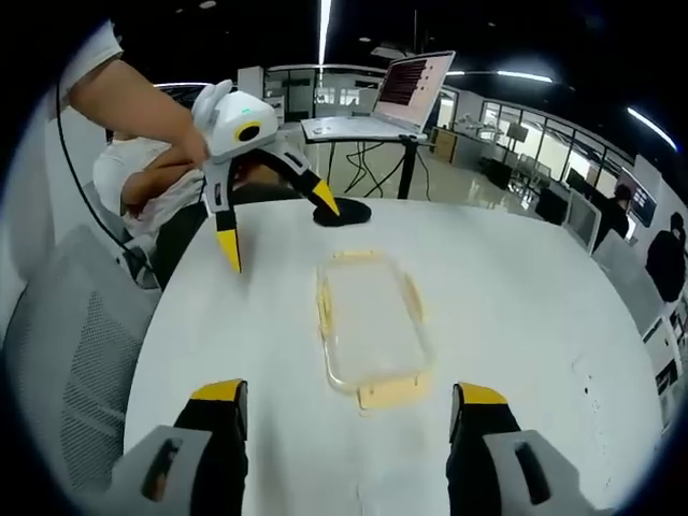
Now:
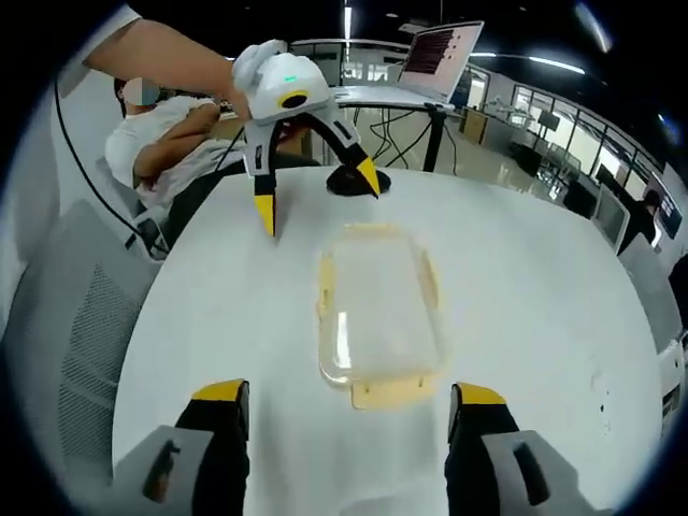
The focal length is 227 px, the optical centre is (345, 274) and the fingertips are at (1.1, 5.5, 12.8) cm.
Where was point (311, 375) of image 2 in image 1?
[317, 385]
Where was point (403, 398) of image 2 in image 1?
[402, 395]
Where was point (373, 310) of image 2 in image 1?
[367, 326]
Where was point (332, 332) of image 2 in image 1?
[335, 347]
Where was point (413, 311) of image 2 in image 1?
[401, 325]
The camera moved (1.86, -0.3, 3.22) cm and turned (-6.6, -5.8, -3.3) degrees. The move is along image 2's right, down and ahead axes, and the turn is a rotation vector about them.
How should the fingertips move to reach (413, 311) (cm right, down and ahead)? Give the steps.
Match in image 1: (401, 325)
Lens distortion: small
With the camera's turn undone = (401, 325) rotated by (6.6, 5.8, 3.3) degrees = (422, 303)
Disparity in x = 422 - 413 = 9 px, too small to triangulate
Depth by eye ≈ 20.7 cm
Right of the camera ≈ 6.5 cm
Down from the camera ≈ 3.5 cm
From the fingertips = (right, down, depth) - fingertips = (6.5, 3.5, 20.7) - (1.1, 5.5, 12.8) = (5.4, -2.0, 7.9) cm
Between the fingers? no
